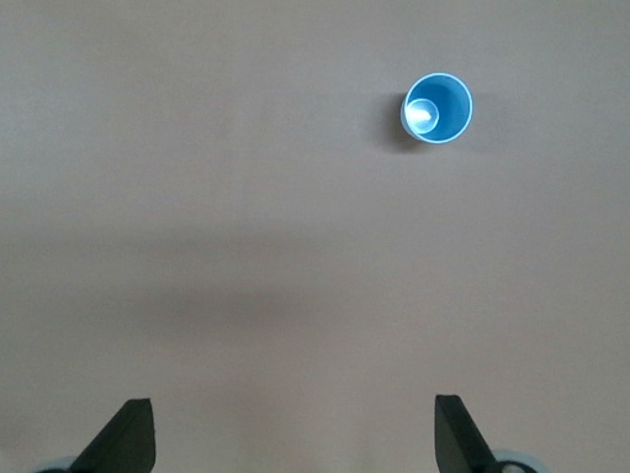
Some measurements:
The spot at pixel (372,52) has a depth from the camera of 63.9 cm.
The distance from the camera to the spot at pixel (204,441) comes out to 73.6 cm.
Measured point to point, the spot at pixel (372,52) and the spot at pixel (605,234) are 41.6 cm apart.
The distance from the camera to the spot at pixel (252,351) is 71.0 cm.
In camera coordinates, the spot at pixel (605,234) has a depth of 66.3 cm.
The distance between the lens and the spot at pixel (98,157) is 67.4 cm.
